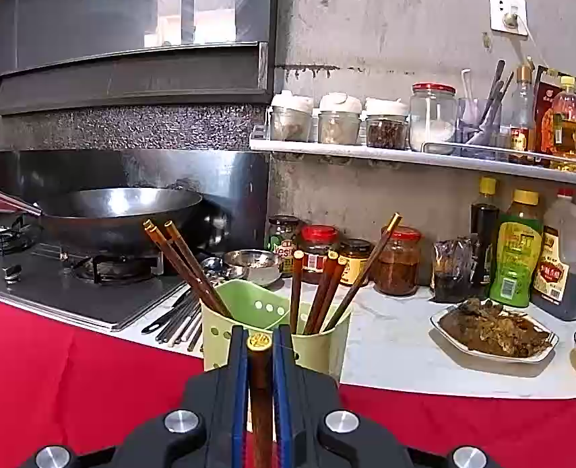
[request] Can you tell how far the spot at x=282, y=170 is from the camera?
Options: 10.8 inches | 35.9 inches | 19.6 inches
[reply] 35.9 inches
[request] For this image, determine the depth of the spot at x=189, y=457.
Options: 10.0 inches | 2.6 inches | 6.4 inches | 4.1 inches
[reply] 2.6 inches
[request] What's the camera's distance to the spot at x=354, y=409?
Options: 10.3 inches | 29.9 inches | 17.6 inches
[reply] 17.6 inches
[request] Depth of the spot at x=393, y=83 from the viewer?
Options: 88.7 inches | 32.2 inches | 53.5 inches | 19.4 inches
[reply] 32.2 inches
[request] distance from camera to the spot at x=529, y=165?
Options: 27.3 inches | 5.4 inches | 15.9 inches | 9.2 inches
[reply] 27.3 inches
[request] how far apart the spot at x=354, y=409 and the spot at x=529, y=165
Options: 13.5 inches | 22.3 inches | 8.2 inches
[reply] 22.3 inches
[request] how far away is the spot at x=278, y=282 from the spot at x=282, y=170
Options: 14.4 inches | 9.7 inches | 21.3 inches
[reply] 9.7 inches
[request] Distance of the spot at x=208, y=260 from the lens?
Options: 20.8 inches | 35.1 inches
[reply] 35.1 inches
